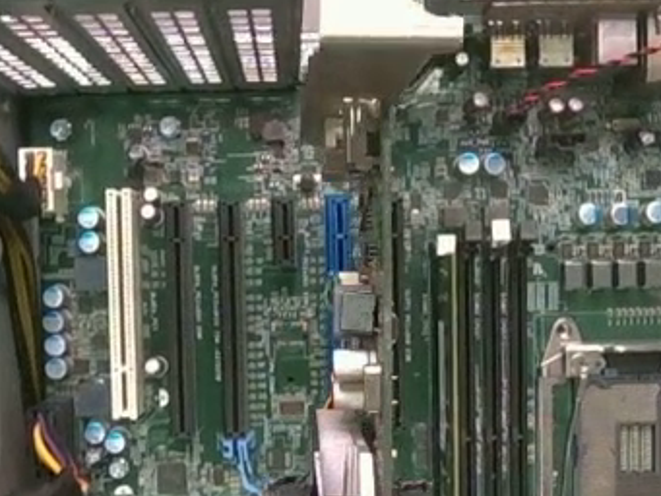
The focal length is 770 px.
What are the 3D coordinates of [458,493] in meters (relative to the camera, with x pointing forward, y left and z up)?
(0.299, -0.050, -0.097)

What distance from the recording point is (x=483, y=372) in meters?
0.300

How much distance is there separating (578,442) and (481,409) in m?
0.041

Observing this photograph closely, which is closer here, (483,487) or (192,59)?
(192,59)

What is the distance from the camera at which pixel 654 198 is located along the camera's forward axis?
0.306 meters

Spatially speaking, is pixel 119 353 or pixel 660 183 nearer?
pixel 119 353

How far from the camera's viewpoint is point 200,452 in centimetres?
29.6

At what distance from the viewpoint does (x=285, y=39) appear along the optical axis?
0.235 m

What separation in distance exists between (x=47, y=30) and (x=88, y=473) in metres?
0.169

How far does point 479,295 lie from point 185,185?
123mm

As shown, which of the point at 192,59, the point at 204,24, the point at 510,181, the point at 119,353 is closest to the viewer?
the point at 204,24

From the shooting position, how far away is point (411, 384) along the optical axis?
0.300 meters

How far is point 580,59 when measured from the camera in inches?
11.60

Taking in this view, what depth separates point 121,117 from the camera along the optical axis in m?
0.298

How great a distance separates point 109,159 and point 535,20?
0.169 metres

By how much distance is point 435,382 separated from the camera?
11.77 inches

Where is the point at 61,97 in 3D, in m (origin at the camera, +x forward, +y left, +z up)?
(0.298, 0.105, 0.059)
